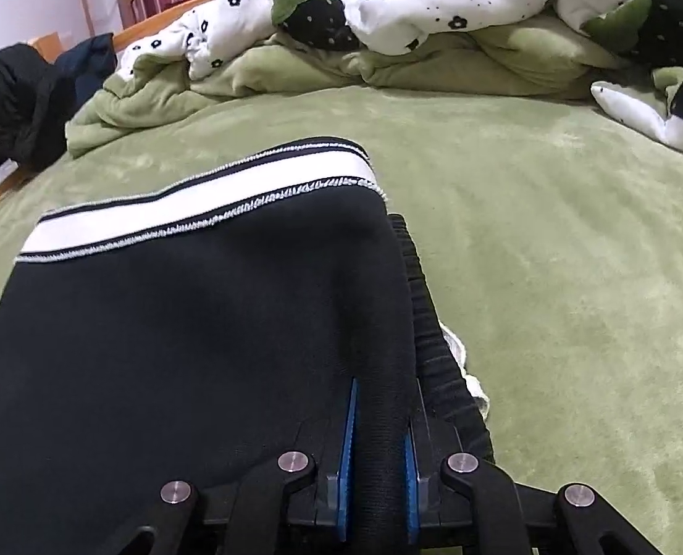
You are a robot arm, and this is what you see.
Q: depth of the spot at pixel (624, 373)
I need it in millimetres. Number only.
A: 152
Q: depth of the spot at pixel (519, 130)
I need it in millimetres. Number only.
A: 382
Q: depth of the spot at pixel (632, 139)
I need it in millimetres. Number only.
A: 344
Q: depth of the spot at pixel (678, 422)
I need it in millimetres. Number only.
A: 122
